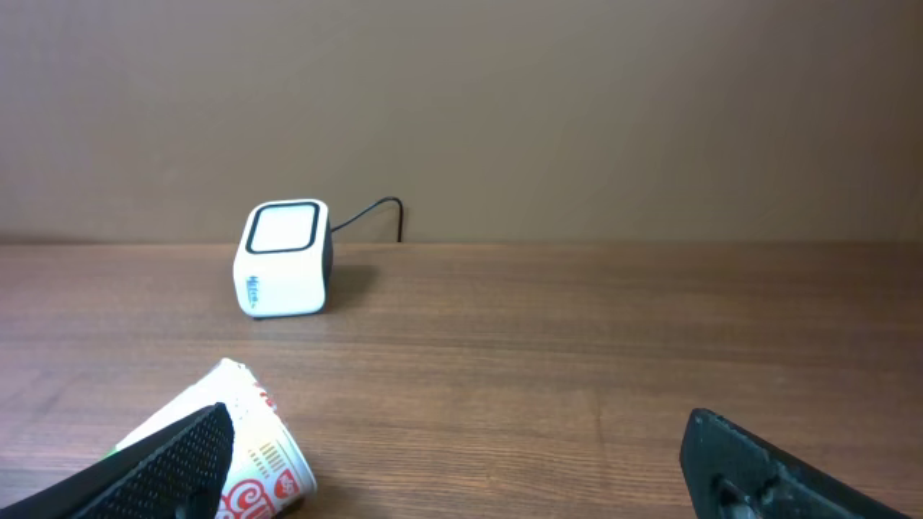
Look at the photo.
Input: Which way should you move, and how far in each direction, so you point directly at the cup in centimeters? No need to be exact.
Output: left 10 centimetres and down 13 centimetres
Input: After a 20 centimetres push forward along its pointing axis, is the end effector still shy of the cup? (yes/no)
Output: no
